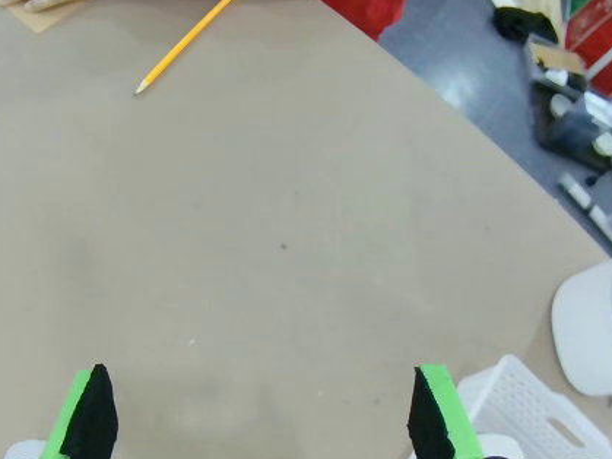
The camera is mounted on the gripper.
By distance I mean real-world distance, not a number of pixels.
Measure the straight-line distance from the point at (310, 56) to the point at (475, 249).
Answer:
25.8 cm
Would you say the point at (592, 407) lies more than 20 cm from where the camera is?
Answer:
Yes
What is the distance between the camera and the point at (343, 244)?
Answer:
46.9 cm
Where along the depth axis is the point at (400, 214), counting from the camera?
Answer:
49.5 cm
Does the point at (396, 354) appear deeper in the image than the point at (406, 40)?
Answer:
No
Distance between the point at (592, 407) and the point at (400, 214) please
Answer:
29.3 cm
